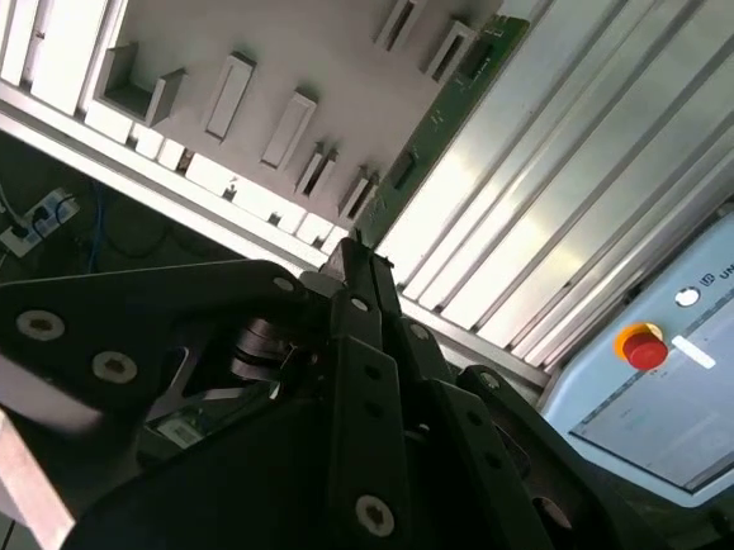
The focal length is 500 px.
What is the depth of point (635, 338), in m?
0.393
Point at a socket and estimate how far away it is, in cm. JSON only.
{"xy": [19, 246], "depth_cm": 131.6}
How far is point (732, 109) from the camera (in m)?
0.343
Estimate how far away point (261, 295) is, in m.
0.109
